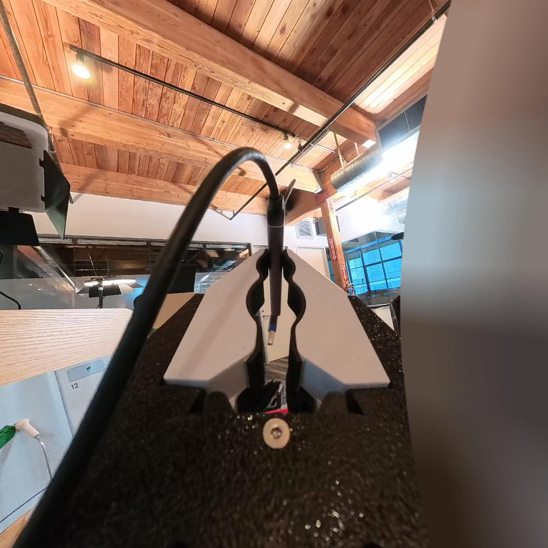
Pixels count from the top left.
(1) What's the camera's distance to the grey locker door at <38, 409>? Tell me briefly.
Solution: Along the camera's viewing axis, the grey locker door at <38, 409> is 27 cm out.
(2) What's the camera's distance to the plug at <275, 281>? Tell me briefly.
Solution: Along the camera's viewing axis, the plug at <275, 281> is 14 cm out.
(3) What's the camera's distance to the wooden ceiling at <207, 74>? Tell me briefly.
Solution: Along the camera's viewing axis, the wooden ceiling at <207, 74> is 196 cm out.
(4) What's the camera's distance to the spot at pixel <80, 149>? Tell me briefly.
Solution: Along the camera's viewing axis, the spot at pixel <80, 149> is 303 cm out.
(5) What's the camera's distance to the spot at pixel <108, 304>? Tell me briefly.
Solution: Along the camera's viewing axis, the spot at pixel <108, 304> is 329 cm out.
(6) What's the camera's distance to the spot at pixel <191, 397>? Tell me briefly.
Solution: Along the camera's viewing axis, the spot at pixel <191, 397> is 6 cm out.
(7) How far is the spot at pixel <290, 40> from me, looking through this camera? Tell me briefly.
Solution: The distance between the lens and the spot at pixel <290, 40> is 213 cm.
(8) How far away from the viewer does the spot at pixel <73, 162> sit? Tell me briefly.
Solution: From the viewpoint of this photo, the spot at pixel <73, 162> is 324 cm away.
